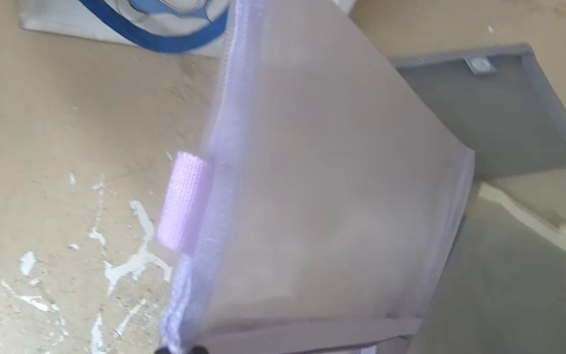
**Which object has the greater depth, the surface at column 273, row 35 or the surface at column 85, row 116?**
The surface at column 85, row 116.

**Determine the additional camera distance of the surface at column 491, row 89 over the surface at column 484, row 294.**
10.2 centimetres.

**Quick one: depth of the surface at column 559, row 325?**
33.7 centimetres.

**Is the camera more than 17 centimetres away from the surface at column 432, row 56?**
Yes.

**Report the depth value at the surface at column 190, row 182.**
9.4 centimetres.

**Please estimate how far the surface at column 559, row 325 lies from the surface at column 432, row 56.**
22.2 centimetres.

